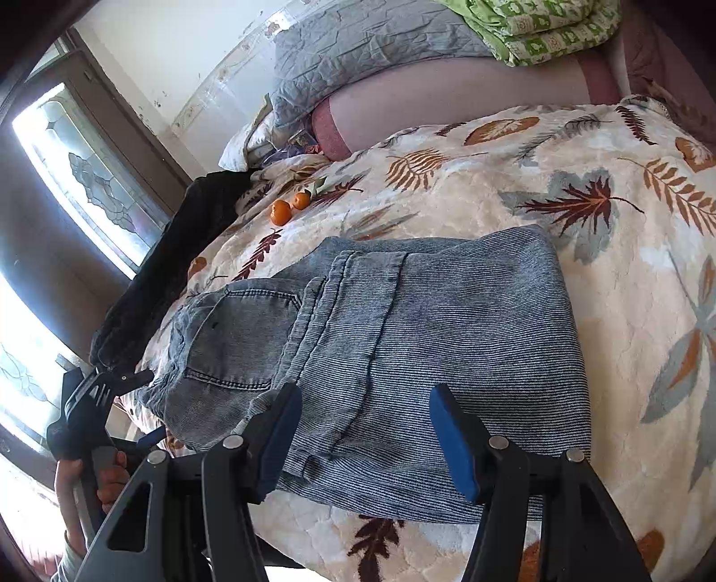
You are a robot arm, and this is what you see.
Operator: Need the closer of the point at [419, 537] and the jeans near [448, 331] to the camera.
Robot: The point at [419, 537].
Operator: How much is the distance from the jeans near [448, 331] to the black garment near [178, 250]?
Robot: About 670 mm.
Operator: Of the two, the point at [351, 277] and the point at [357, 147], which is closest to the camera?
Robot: The point at [351, 277].
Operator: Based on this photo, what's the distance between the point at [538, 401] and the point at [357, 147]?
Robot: About 677 mm.
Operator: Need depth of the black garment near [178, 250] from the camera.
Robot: About 558 mm.
